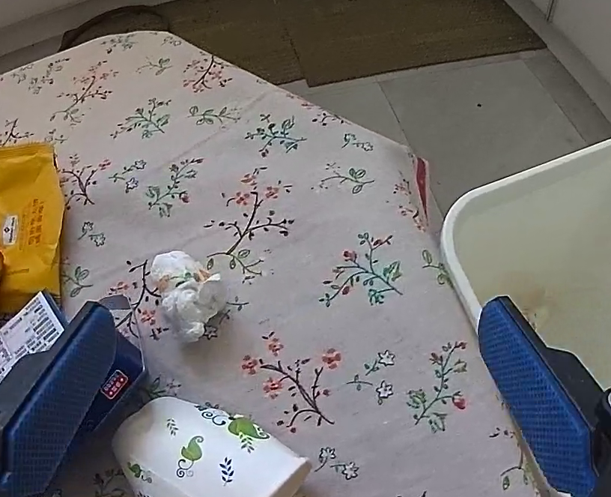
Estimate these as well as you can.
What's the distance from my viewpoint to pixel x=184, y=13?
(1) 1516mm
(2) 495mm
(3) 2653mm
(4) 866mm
4
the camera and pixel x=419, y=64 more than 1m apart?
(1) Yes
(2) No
2
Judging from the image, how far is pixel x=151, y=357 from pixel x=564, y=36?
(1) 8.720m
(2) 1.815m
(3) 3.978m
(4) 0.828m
4
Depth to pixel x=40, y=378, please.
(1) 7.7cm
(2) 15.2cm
1
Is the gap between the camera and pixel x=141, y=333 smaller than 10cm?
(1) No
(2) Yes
1
